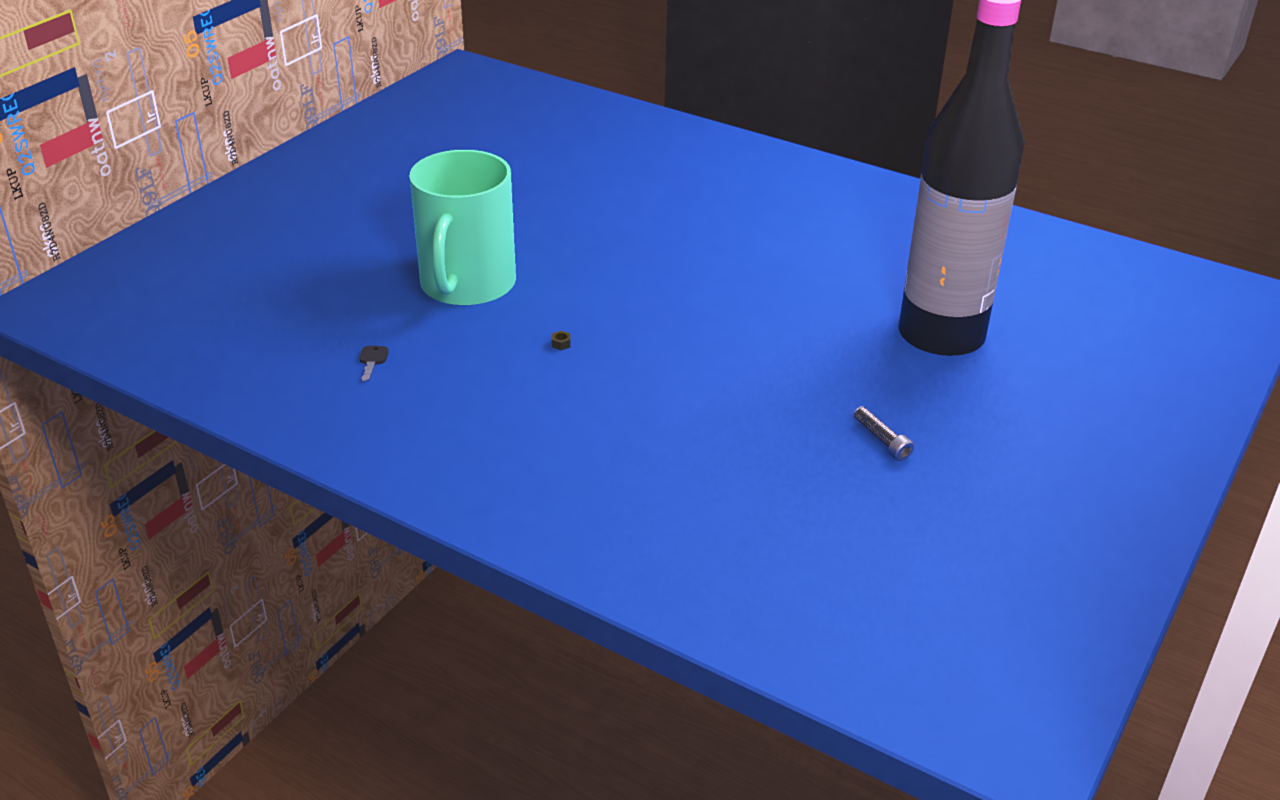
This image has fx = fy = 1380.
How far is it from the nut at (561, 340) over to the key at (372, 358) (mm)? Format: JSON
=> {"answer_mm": 159}
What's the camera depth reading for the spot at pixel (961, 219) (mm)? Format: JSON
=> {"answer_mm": 1100}
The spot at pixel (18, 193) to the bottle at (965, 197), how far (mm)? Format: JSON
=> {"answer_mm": 814}
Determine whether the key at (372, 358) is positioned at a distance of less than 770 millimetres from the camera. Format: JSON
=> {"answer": false}
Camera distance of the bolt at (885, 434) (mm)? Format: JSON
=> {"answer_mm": 1071}
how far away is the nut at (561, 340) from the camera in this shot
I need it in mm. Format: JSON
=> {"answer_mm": 1175}
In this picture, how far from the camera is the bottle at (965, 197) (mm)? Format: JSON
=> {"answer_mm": 1088}
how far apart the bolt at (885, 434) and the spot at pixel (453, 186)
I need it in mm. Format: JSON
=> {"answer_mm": 459}
